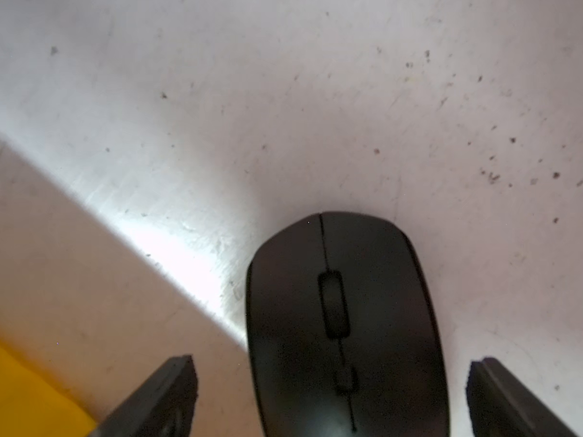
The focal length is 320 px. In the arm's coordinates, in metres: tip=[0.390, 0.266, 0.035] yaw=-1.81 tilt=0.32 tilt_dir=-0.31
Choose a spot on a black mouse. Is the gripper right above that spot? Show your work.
Black mouse: pixel (346, 345)
Spot straight below the gripper: (342, 377)
Gap right in the image: about 0.002 m
Gap up in the image: about 0.011 m
Image right, in the arm's axes = (cos(yaw), sin(yaw)) = (cos(-1.81), sin(-1.81)) = (-0.237, -0.972)
Image up, in the arm's axes = (-sin(yaw), cos(yaw)) = (0.972, -0.237)
Move = gap right * image right + gap up * image up = 0.002 * (-0.237, -0.972) + 0.011 * (0.972, -0.237) = (0.010, -0.005) m
Target = tip + move = (0.390, 0.266) + (0.010, -0.005) = (0.400, 0.261) m
Length of the move = sqrt(0.010^2 + (-0.005)^2) = 0.011 m
Lined up (within 0.02 m)? 0.011 < 0.02, so yes
